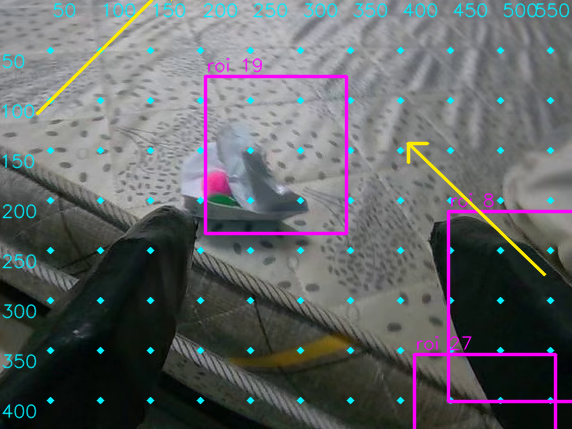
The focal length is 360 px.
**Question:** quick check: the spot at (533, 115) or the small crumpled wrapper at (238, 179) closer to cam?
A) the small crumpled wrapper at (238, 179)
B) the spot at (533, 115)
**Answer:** A)

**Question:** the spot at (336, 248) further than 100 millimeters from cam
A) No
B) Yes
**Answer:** B)

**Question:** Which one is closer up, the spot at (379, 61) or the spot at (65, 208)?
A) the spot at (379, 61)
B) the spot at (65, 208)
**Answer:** B)

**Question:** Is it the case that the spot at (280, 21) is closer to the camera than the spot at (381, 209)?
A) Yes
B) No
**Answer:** B)

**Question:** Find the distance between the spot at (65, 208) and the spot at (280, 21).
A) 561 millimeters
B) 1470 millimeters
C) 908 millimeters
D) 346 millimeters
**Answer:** D)

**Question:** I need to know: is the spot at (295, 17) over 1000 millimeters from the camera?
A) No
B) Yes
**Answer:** A)

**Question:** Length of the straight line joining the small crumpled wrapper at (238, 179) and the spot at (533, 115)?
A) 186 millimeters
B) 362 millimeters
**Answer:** B)

